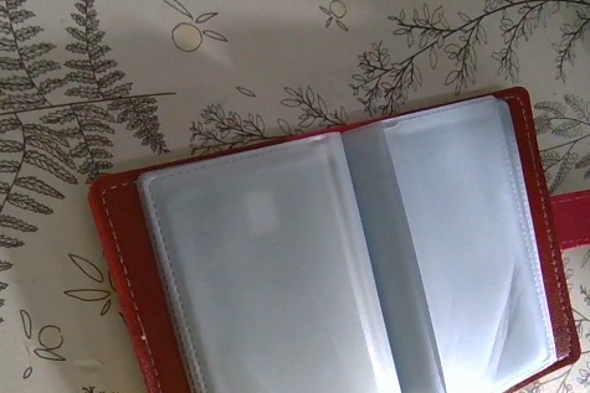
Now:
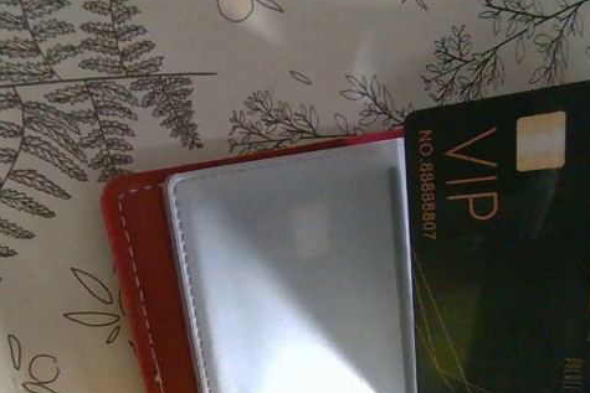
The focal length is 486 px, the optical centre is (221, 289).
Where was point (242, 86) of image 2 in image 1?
[198, 101]
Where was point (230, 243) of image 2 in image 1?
[194, 223]
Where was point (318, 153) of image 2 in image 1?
[262, 148]
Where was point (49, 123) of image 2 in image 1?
[44, 139]
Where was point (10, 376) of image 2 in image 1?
[23, 344]
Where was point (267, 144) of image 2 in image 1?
[223, 146]
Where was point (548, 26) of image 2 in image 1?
[455, 37]
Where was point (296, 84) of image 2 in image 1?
[243, 97]
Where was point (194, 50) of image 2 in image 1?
[156, 75]
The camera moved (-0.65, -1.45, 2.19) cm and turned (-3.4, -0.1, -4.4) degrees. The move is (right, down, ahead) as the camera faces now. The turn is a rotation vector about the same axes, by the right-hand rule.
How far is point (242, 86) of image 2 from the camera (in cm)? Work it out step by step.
Match in image 1: (198, 101)
Lens distortion: small
With the camera's turn undone = (198, 101) rotated by (3.4, 0.1, 4.4) degrees = (214, 66)
Parallax in x = 214 − 242 = -28 px
Pixels from centre = 214 − 221 = -7 px
Depth = (focal length × move right − pixels from centre × move ahead) / parallax = (486 × (-0.65) − (-7) × 2.19) / (-28) = (-315.9 − (-15.33)) / (-28) = -300.57 / (-28) = 10.7 cm
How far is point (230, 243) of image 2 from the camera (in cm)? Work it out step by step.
Match in image 1: (194, 223)
Lens distortion: small
With the camera's turn undone = (194, 223) rotated by (3.4, 0.1, 4.4) degrees = (201, 192)
Parallax in y = 192 − 243 = -51 px
Pixels from centre = 192 − 289 = -97 px
Depth = (focal length × move down − pixels from centre × move ahead) / parallax = (486 × (-1.45) − (-97) × 2.19) / (-51) = (-704.7 − (-212.43)) / (-51) = -492.27 / (-51) = 9.7 cm
